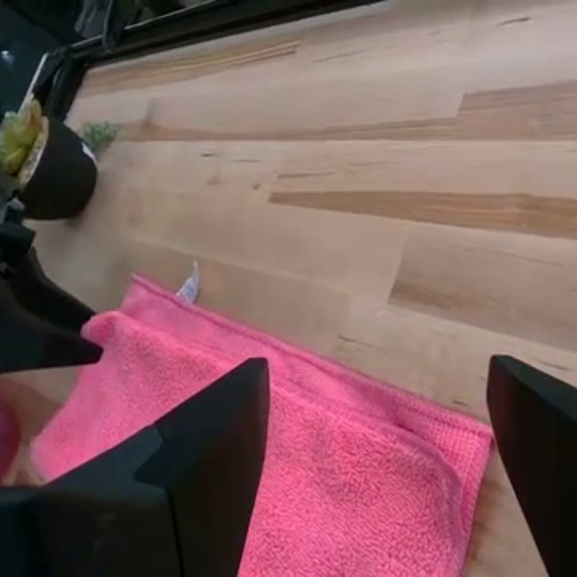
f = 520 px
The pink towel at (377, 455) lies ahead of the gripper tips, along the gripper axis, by 4 inches.
